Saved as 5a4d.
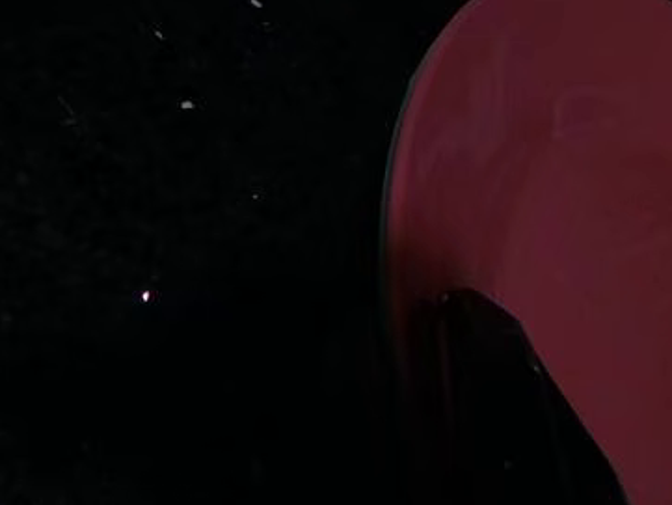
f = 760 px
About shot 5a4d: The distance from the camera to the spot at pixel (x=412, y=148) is 11 centimeters.
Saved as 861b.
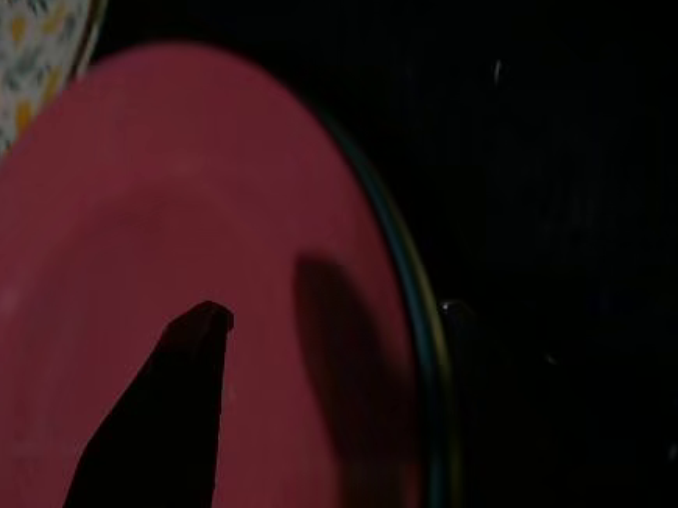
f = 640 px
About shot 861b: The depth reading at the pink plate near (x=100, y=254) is 20 centimeters.
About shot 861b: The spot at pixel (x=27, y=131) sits 21 centimeters from the camera.
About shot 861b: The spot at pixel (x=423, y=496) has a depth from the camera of 10 centimeters.
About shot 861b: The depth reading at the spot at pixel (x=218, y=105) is 16 centimeters.
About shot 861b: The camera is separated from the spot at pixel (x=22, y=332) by 21 centimeters.
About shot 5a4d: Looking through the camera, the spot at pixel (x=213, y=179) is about 17 centimeters away.
